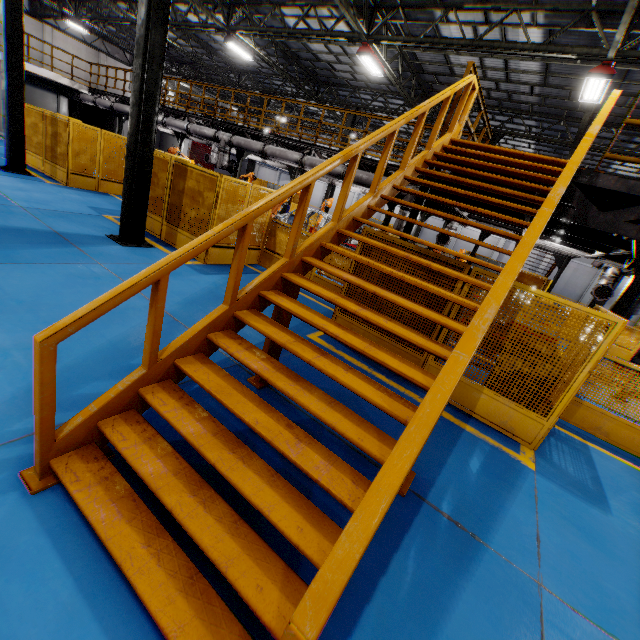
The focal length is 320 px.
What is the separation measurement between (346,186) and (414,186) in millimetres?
7176

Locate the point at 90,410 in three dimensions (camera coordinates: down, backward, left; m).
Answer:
(0.70, -2.46, 1.77)

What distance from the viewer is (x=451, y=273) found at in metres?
3.49

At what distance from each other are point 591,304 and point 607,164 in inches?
392

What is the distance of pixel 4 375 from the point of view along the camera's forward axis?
10.3 feet

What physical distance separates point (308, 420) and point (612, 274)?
13155 mm

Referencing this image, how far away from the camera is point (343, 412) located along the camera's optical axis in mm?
2598

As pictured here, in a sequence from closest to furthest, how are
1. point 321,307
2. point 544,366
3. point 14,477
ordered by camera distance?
point 14,477
point 544,366
point 321,307

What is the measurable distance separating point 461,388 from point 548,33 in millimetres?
12147

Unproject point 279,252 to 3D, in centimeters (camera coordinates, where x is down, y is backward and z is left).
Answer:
(-202, -955, 121)

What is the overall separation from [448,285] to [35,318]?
5.92m

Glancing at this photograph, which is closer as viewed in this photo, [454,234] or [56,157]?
[454,234]

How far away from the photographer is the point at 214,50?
22.0 meters

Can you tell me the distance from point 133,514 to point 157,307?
1.46m

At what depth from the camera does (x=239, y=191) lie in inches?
325

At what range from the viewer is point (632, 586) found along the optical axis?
3168mm

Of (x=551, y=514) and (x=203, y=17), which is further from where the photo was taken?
(x=203, y=17)

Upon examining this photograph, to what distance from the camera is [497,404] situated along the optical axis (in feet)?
16.9

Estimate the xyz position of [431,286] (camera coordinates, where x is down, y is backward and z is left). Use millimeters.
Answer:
(-359, -3426, -1194)

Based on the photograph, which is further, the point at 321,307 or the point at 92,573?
the point at 321,307

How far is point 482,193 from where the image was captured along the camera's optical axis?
6.08 m

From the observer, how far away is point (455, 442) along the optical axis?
449 cm

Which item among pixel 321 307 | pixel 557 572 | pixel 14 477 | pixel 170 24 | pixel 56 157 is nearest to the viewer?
pixel 14 477
